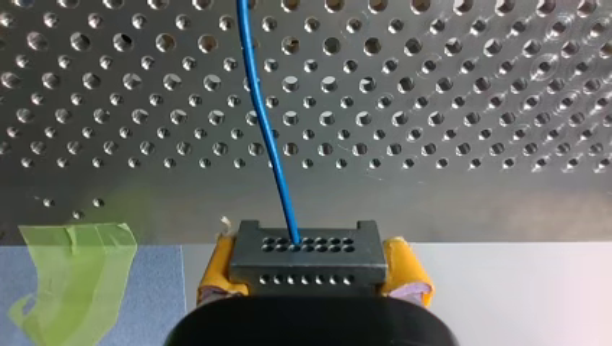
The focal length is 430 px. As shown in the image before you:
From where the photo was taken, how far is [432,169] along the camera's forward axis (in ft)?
0.86

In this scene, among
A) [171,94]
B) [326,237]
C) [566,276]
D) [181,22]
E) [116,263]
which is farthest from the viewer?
[566,276]

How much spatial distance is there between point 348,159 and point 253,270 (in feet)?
0.50

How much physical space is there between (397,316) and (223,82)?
0.554 ft

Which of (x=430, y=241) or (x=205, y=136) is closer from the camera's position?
(x=205, y=136)

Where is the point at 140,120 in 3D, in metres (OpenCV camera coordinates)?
(-0.091, -0.035, 0.237)

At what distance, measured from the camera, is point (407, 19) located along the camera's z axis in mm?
207

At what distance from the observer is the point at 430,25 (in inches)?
8.25

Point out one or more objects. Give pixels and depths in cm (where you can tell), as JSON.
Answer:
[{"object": "black connector block", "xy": [306, 255], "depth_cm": 11.7}, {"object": "blue cable", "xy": [267, 136]}]

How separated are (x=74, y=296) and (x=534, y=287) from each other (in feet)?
2.09

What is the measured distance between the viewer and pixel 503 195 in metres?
0.28

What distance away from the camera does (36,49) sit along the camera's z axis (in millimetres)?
210

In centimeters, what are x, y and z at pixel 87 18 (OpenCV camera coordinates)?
(-10.2, -7.7, 20.1)

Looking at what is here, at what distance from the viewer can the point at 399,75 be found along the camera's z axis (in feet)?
0.74

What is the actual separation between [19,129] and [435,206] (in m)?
0.25

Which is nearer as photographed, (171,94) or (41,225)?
(171,94)

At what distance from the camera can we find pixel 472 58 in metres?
0.22

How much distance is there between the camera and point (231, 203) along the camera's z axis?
275 millimetres
